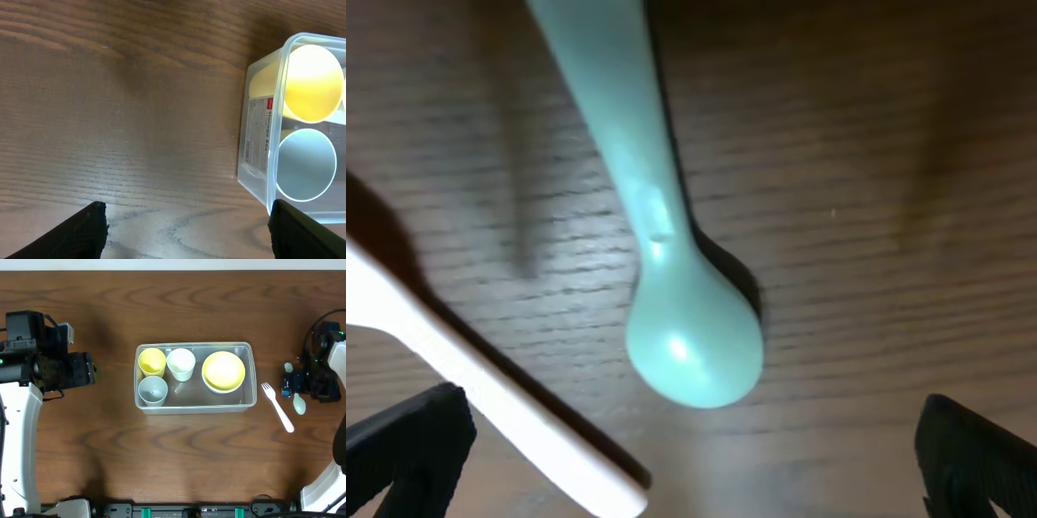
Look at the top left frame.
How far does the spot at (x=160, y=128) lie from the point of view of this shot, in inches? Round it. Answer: Its depth is about 12 inches.
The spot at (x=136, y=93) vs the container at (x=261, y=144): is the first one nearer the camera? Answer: nope
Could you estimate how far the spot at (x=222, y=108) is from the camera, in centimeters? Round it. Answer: Somewhere near 31 centimeters.
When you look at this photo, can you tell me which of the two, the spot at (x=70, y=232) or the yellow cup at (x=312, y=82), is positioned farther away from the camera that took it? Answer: My answer is the yellow cup at (x=312, y=82).
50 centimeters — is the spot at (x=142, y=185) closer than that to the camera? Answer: yep
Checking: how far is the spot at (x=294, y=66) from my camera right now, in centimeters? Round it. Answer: 24 centimeters, roughly.
